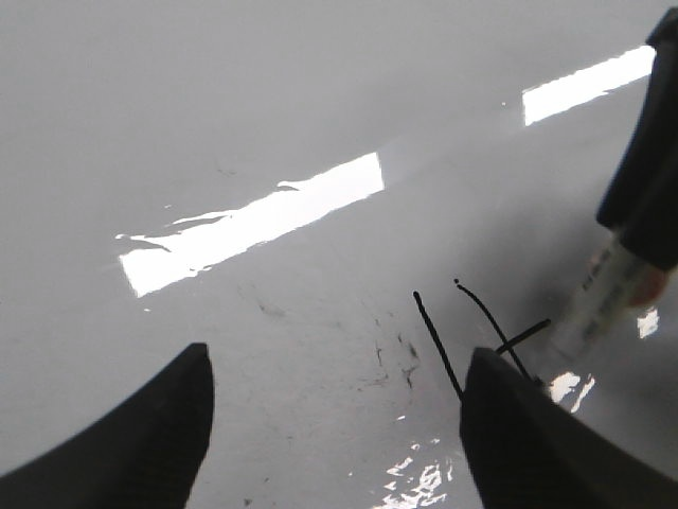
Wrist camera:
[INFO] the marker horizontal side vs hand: right
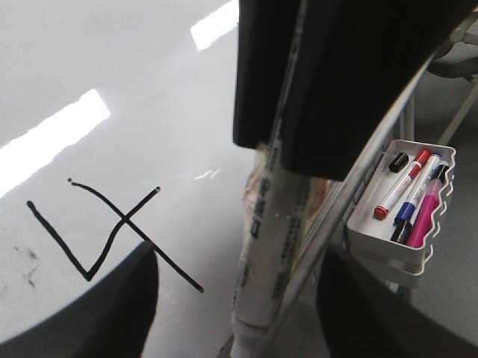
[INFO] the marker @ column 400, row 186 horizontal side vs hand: right
